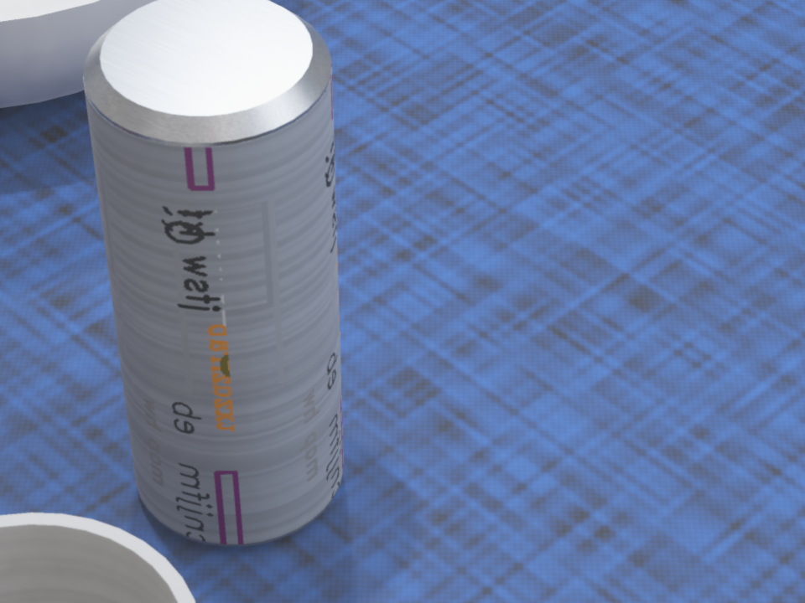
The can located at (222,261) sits 44.4 cm from the camera.
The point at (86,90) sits 43.6 cm from the camera.
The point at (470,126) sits 63.8 cm from the camera.
